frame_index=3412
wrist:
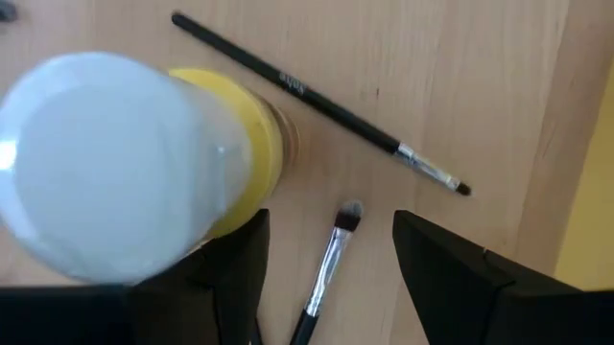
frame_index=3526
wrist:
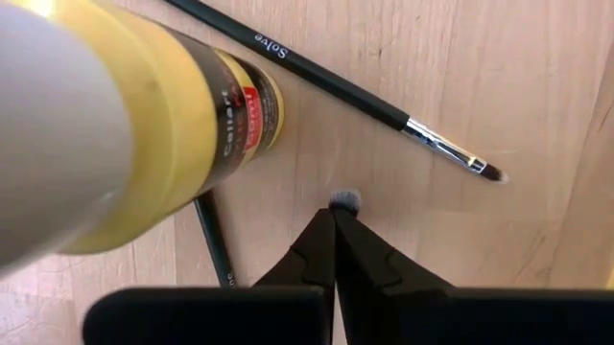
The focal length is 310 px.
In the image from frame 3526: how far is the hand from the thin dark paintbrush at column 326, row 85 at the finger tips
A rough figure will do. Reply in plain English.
Straight-line range from the fingertips to the thin dark paintbrush at column 326, row 85: 47 mm.

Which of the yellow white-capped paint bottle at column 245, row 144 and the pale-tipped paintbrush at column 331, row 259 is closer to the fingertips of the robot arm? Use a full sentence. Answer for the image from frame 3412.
The hand is nearer to either the yellow white-capped paint bottle at column 245, row 144 or the pale-tipped paintbrush at column 331, row 259, and that one is the pale-tipped paintbrush.

